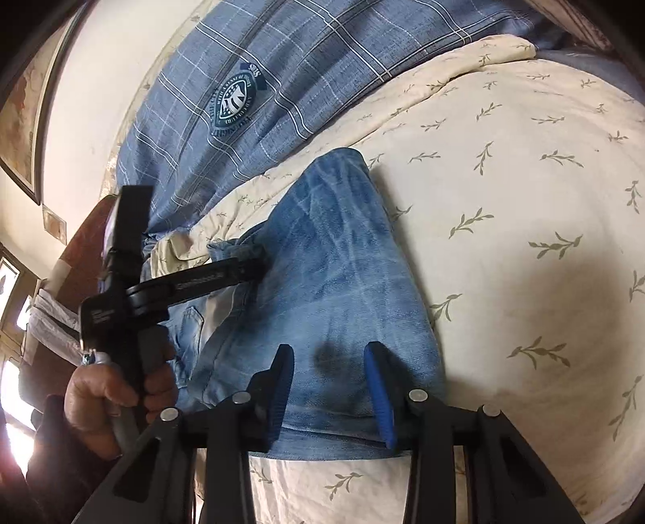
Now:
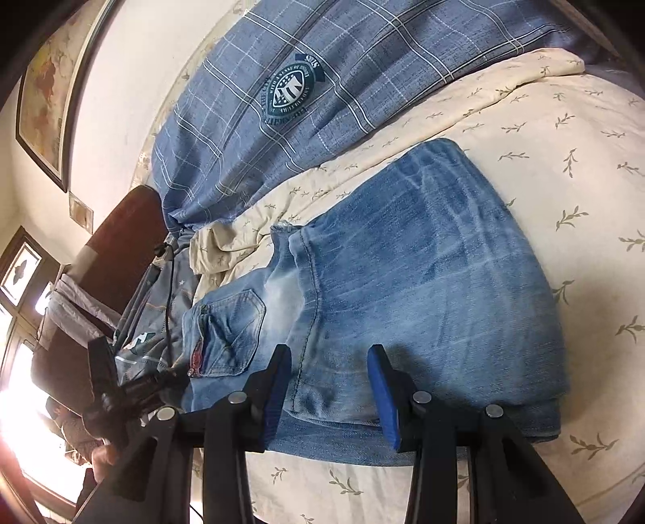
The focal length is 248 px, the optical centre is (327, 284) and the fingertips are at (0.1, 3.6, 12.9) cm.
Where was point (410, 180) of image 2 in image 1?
[302, 206]
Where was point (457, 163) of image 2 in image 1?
[342, 180]
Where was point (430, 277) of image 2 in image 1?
[319, 297]
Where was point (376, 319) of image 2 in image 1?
[276, 331]
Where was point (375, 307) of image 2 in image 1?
[276, 320]
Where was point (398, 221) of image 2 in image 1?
[301, 244]
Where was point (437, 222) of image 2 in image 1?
[326, 247]
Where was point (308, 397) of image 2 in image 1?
[214, 391]
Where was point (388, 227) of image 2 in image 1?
[295, 249]
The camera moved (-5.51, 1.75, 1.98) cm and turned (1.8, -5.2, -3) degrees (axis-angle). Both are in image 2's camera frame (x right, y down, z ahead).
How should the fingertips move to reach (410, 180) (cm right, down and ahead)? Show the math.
Same point in image 1: (302, 206)
Lens distortion: too large to triangulate
Depth ≈ 14.9 cm
Right of the camera ≈ 5.6 cm
Down from the camera ≈ -7.0 cm
Offset = (right, down, depth) - fingertips = (5.6, -7.0, 14.9) - (0.1, 3.6, 12.9) = (5.5, -10.6, 2.0) cm
Between the fingers? no
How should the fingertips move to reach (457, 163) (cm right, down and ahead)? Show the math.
Same point in image 1: (342, 180)
Lens distortion: too large to triangulate
Depth ≈ 12.9 cm
Right of the camera ≈ 8.4 cm
Down from the camera ≈ -7.7 cm
Offset = (right, down, depth) - fingertips = (8.4, -7.7, 12.9) - (0.1, 3.6, 12.9) = (8.3, -11.3, 0.0) cm
Between the fingers? no
